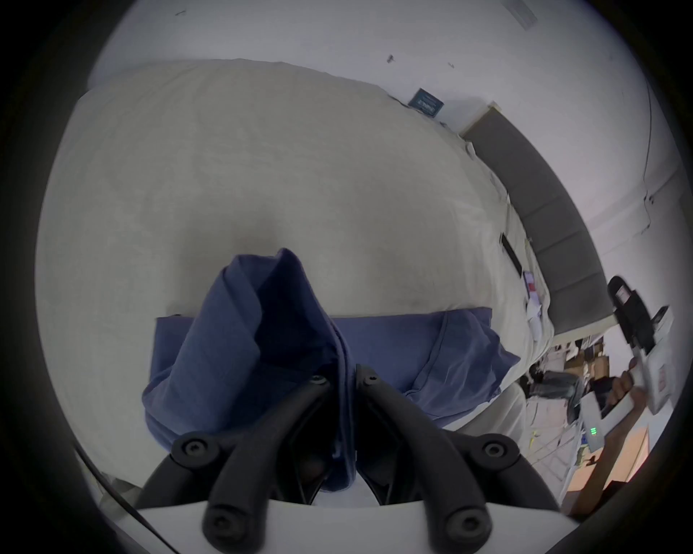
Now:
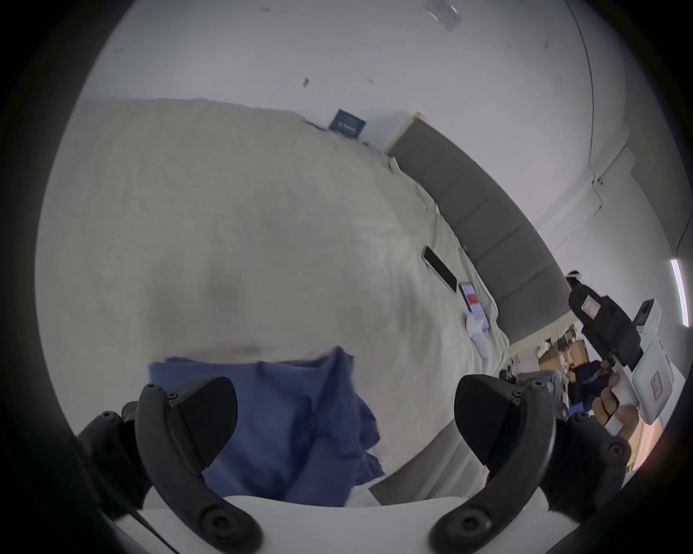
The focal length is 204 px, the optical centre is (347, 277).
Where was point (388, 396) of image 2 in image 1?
hidden
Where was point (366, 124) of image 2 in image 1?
[443, 105]
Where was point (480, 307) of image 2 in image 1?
[536, 295]
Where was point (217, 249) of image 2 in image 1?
[366, 210]
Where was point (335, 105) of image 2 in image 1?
[417, 83]
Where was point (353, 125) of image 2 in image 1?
[431, 104]
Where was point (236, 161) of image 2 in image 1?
[354, 129]
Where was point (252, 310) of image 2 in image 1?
[401, 267]
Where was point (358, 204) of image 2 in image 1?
[455, 186]
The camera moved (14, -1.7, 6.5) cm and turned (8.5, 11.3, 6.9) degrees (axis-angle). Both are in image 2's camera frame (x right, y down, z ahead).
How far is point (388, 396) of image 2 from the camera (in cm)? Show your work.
In image 1: hidden, so can't triangulate
Depth by eye ≈ 27.1 cm
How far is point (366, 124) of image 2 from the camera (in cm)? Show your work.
In image 1: (443, 105)
Lens distortion: too large to triangulate
Depth by eye ≈ 92.6 cm
